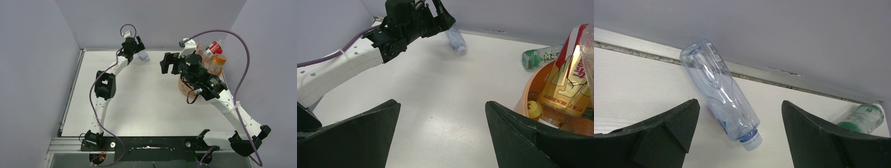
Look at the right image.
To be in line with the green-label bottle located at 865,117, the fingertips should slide 30.1 cm right.
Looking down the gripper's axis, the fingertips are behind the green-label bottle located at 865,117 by 9.3 cm.
